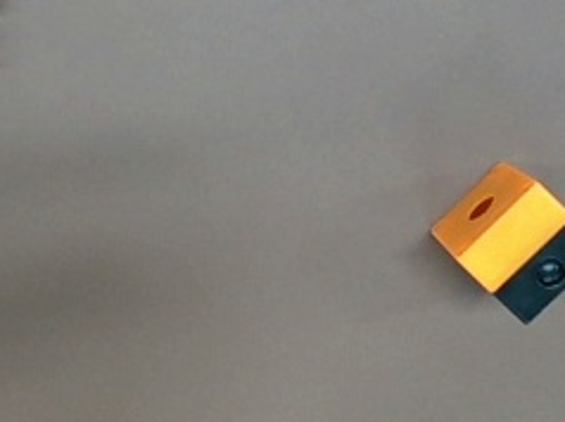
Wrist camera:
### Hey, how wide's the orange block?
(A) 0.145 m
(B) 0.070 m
B

